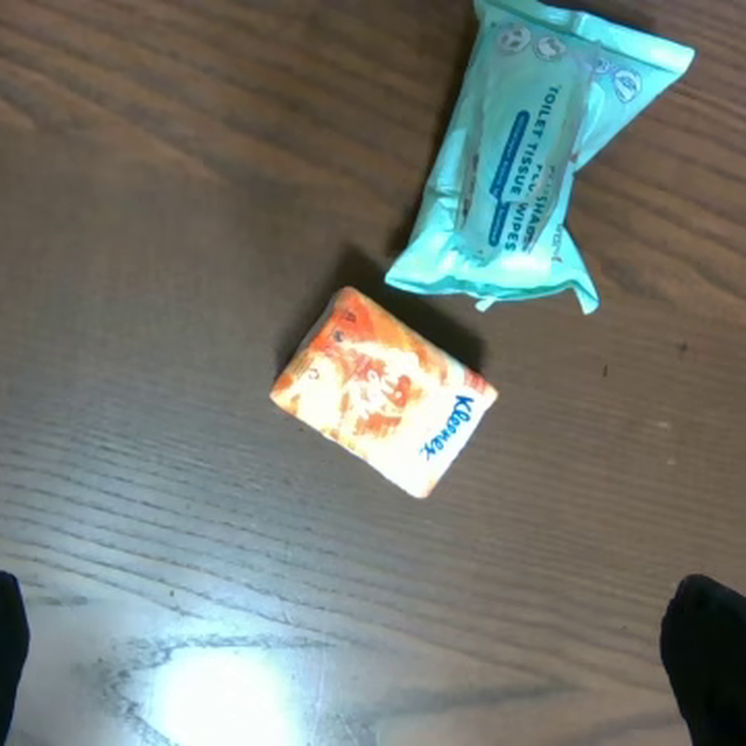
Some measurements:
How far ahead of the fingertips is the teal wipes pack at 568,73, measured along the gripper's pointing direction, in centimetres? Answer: approximately 19.5 cm
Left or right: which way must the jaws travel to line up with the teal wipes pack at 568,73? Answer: right
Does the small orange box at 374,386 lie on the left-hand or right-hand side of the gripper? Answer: right
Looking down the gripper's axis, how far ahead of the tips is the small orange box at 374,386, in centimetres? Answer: approximately 15.7 cm
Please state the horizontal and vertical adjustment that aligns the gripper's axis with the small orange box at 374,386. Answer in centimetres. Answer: right 1.3 cm, down 4.4 cm
